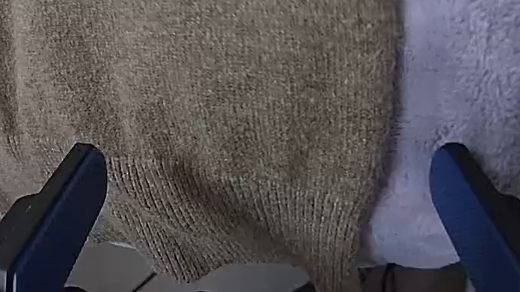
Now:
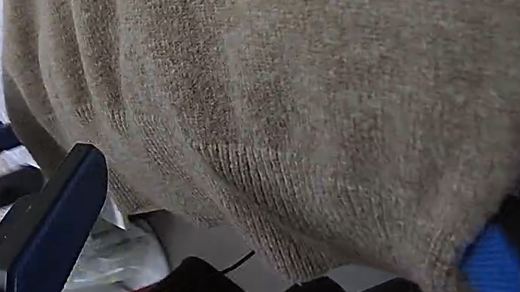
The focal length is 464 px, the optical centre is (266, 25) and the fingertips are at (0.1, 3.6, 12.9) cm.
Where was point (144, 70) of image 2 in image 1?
[43, 96]
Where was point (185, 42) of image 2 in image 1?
[81, 71]
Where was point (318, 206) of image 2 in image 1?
[203, 201]
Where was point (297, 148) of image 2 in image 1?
[178, 156]
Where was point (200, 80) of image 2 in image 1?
[94, 104]
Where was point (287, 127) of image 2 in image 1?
[169, 140]
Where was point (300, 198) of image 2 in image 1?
[185, 198]
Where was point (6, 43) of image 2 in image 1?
out of view
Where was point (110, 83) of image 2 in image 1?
[6, 110]
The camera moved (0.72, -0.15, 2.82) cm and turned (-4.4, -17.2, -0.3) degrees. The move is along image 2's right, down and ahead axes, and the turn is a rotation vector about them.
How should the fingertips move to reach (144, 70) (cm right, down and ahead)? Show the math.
Same point in image 1: (43, 96)
Lens distortion: too large to triangulate
Estimated depth ≈ 15.1 cm
Right of the camera = (x - centre x) × depth / focal length = (144 - 266) × 15.1 / 464 = -4.0 cm
Down from the camera = (y - centre y) × depth / focal length = (70 - 25) × 15.1 / 464 = 1.5 cm
From the fingertips = (right, down, depth) - fingertips = (-4.0, 1.5, 15.1) - (0.1, 3.6, 12.9) = (-4.1, -2.1, 2.2) cm
Between the fingers? no
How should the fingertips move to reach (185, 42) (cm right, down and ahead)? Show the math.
Same point in image 1: (81, 71)
Lens distortion: too large to triangulate
Estimated depth ≈ 13.4 cm
Right of the camera = (x - centre x) × depth / focal length = (185 - 266) × 13.4 / 464 = -2.3 cm
Down from the camera = (y - centre y) × depth / focal length = (42 - 25) × 13.4 / 464 = 0.5 cm
From the fingertips = (right, down, depth) - fingertips = (-2.3, 0.5, 13.4) - (0.1, 3.6, 12.9) = (-2.4, -3.1, 0.5) cm
Between the fingers? no
